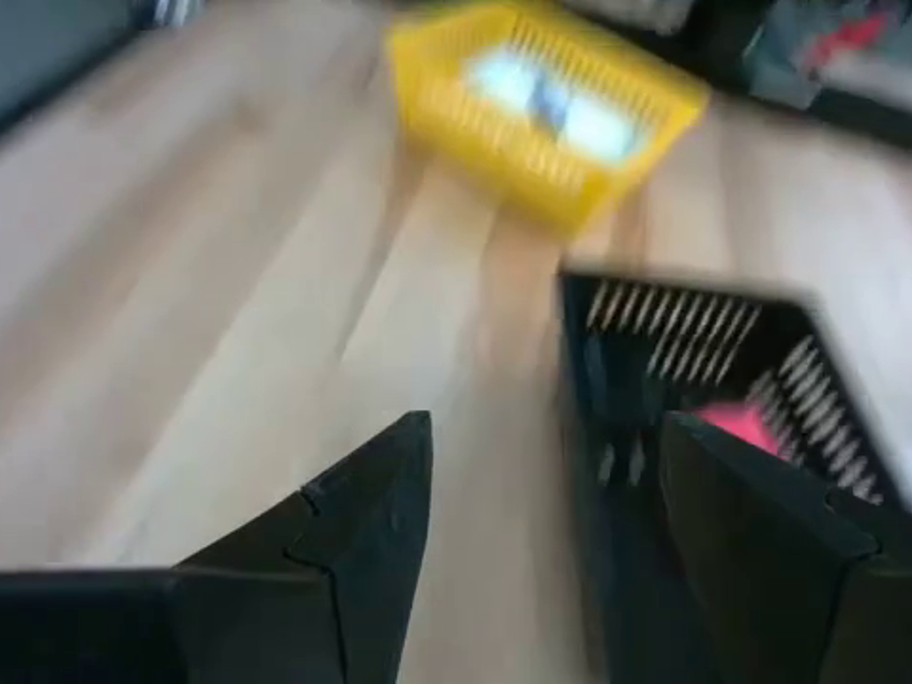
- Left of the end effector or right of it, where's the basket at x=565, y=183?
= right
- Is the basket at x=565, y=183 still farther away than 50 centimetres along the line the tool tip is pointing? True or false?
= False.
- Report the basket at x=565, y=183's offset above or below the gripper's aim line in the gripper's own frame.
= Up: 2.1 centimetres.
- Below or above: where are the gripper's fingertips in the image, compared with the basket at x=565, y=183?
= Below.
